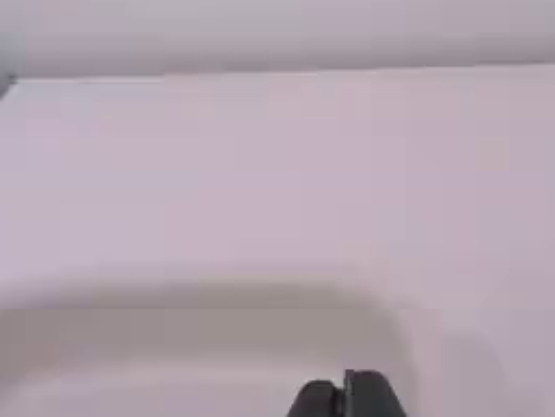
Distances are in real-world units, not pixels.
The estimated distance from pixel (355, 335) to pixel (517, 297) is 0.088 m.
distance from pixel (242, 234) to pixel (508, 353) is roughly 0.145 m
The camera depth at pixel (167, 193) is 0.466 m.
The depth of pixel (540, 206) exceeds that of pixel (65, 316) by 0.080 m.
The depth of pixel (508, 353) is 0.358 m.
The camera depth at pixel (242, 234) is 0.434 m.
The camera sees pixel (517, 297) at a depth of 0.384 m.
